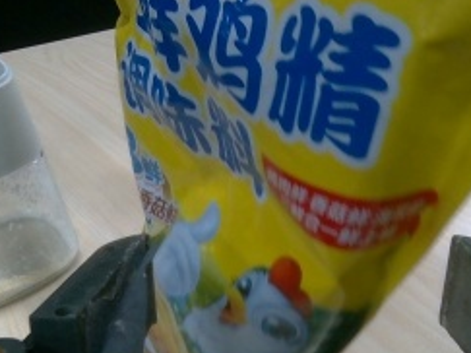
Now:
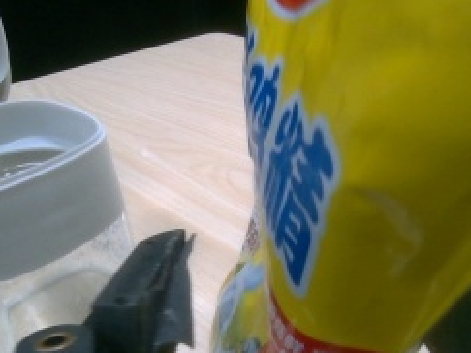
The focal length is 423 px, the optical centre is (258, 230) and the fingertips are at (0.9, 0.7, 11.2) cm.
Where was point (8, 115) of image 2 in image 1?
out of view
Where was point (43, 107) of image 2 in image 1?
out of view
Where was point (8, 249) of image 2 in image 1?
out of view
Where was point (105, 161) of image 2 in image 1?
[11, 106]
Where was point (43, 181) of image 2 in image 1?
out of view
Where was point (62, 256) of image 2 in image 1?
out of view
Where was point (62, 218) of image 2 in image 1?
out of view
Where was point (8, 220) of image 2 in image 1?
out of view
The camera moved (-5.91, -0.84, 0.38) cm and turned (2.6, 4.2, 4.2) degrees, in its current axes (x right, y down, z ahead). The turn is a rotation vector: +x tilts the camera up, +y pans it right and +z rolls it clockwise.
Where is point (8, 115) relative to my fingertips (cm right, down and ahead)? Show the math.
In image 1: out of view, so can't triangulate
Depth ≈ 19.0 cm
Right of the camera ≈ -11.4 cm
Down from the camera ≈ -5.2 cm
Offset = (right, down, depth) − fingertips = (-11.4, -5.2, 19.0) − (0.9, 0.7, 11.2) = (-12.3, -5.9, 7.8) cm
If I closed now, would that point be between the fingertips? no
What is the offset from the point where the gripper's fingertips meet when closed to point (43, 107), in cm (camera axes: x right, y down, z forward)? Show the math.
In image 1: out of view, so can't triangulate
Depth ≈ 18.9 cm
Right of the camera = (x − centre x) × depth ÷ focal length = (43 − 258) × 18.9 ÷ 423 = -9.6 cm
Down from the camera = (y − centre y) × depth ÷ focal length = (107 − 230) × 18.9 ÷ 423 = -5.5 cm
Offset = (right, down, depth) − fingertips = (-9.6, -5.5, 18.9) − (0.9, 0.7, 11.2) = (-10.5, -6.2, 7.7) cm
If I closed now, would that point be between the fingertips? no
